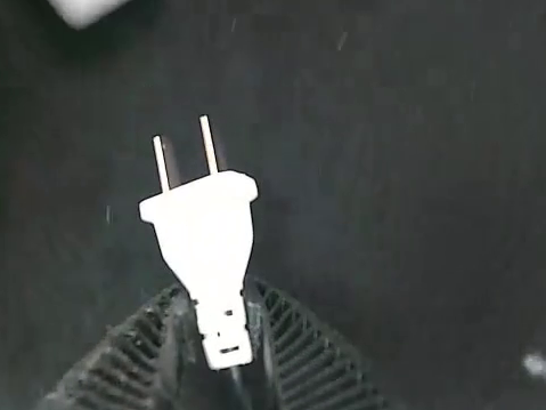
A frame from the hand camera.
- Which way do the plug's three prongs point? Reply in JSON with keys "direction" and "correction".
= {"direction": "up", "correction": "The plug has two prongs, not three."}
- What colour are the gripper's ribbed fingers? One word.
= Black
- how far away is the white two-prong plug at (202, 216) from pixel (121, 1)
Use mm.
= 58
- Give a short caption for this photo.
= Gripper holding an electrical plug
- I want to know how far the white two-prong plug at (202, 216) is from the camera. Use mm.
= 111
